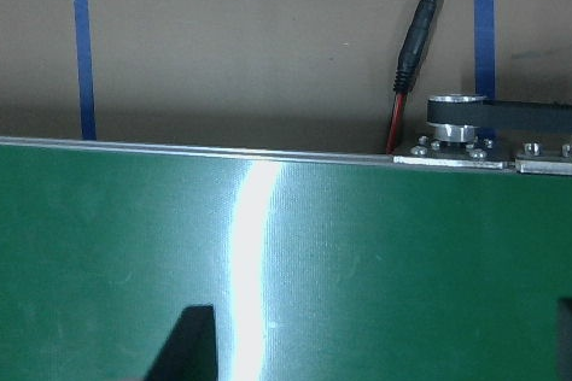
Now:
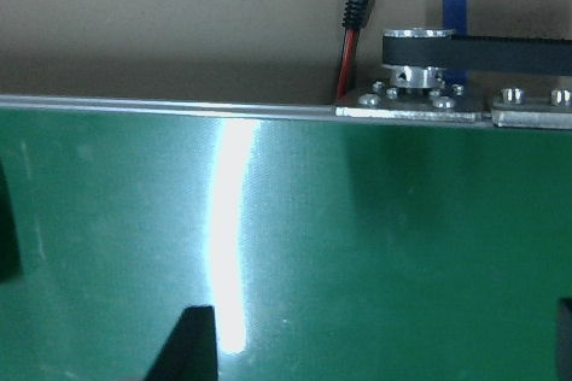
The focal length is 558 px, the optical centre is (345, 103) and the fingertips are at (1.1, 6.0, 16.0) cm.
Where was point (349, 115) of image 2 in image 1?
[403, 162]
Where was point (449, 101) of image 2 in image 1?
[482, 153]
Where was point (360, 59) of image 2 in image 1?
[407, 117]
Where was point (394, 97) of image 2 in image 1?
[437, 148]
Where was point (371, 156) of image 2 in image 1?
[409, 194]
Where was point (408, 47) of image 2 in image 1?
[449, 110]
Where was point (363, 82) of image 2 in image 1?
[411, 136]
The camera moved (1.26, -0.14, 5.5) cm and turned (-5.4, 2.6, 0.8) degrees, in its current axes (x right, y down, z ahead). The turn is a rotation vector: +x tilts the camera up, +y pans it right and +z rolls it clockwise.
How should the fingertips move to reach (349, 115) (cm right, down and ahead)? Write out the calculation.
In image 1: (403, 162)
Lens distortion: small
With the camera's turn undone = (403, 162) rotated by (5.4, -2.6, -0.8) degrees = (378, 108)
Parallax in x = 378 - 349 = 29 px
Pixels from centre = 378 - 345 = 33 px
Depth = (focal length × move right - pixels from centre × move ahead) / parallax = (558 × 1.26 - 33 × 5.5) / 29 = (703.08 - 181.5) / 29 = 521.58 / 29 = 18.0 cm
Right of the camera = (x - centre x) × depth / focal length = (349 - 345) × 18.0 / 558 = 0.1 cm
Down from the camera = (y - centre y) × depth / focal length = (115 - 103) × 18.0 / 558 = 0.4 cm
From the fingertips = (right, down, depth) - fingertips = (0.1, 0.4, 18.0) - (1.1, 6.0, 16.0) = (-1.0, -5.6, 2.0) cm
Between the fingers? no
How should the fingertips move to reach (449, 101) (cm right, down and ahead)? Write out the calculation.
In image 1: (482, 153)
Lens distortion: small
With the camera's turn undone = (482, 153) rotated by (5.4, -2.6, -0.8) degrees = (455, 98)
Parallax in x = 455 - 449 = 6 px, too small to triangulate
Estimated depth ≈ 17.9 cm
Right of the camera = (x - centre x) × depth / focal length = (449 - 345) × 17.9 / 558 = 3.3 cm
Down from the camera = (y - centre y) × depth / focal length = (101 - 103) × 17.9 / 558 = -0.1 cm
From the fingertips = (right, down, depth) - fingertips = (3.3, -0.1, 17.9) - (1.1, 6.0, 16.0) = (2.2, -6.1, 1.9) cm
Between the fingers? no
